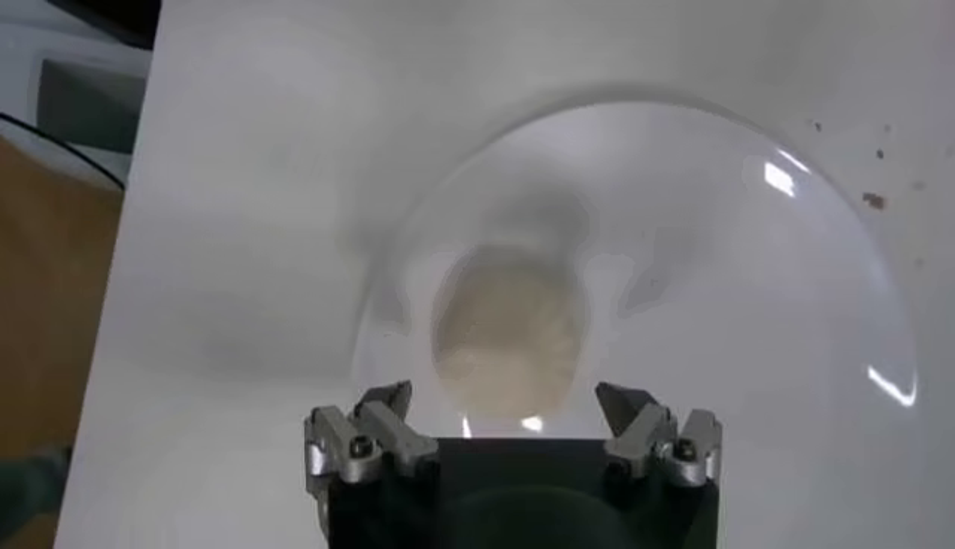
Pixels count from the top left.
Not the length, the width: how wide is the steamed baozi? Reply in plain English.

8.2cm wide.

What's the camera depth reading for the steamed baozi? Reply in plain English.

Depth: 27.9cm.

